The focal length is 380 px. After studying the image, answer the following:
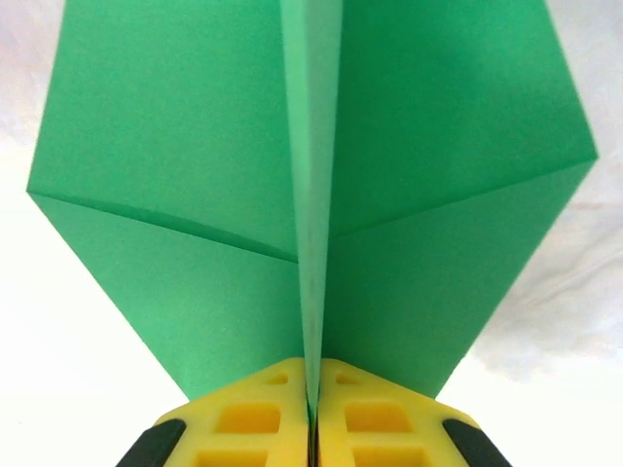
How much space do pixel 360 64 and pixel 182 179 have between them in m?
0.04

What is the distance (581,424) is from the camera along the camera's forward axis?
4.00 inches

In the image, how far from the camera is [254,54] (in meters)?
0.07

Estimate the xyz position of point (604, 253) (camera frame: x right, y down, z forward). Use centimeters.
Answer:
(7.1, 0.4, 9.0)

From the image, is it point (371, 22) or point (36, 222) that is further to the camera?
point (36, 222)

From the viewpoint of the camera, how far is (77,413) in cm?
14.2

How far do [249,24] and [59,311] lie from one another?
0.385 feet

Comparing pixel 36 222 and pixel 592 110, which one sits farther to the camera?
pixel 36 222

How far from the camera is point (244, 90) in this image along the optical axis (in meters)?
0.07

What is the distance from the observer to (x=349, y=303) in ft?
0.27

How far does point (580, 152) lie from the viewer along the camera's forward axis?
0.08 meters

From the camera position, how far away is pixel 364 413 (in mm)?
70

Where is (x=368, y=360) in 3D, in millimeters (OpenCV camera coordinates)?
(14, 29, 87)

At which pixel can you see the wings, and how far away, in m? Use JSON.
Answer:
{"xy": [428, 185], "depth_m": 0.077}

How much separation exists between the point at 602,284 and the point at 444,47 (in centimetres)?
6.9

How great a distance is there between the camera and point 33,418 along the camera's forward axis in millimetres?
148

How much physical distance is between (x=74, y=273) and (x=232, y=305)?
7.5 centimetres
